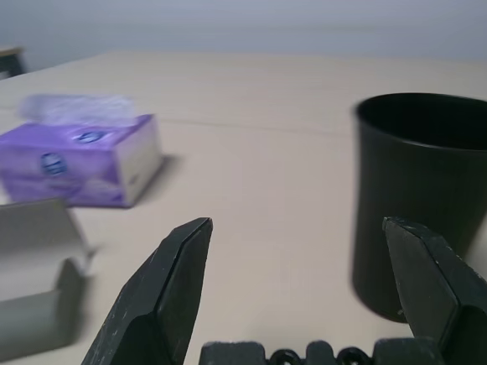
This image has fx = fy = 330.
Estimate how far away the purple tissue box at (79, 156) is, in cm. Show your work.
Physical span ≈ 7.6 cm
Edge pixels: (78, 125), (83, 205)
Span in pixels = √((83 - 78)² + (205 - 125)²) = 80 px
Depth = focal length · physical span / span in pixels = 330 · 7.6 / 80 = 31.4 cm
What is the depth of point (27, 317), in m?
0.180
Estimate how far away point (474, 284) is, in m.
0.081
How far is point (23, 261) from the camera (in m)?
0.239
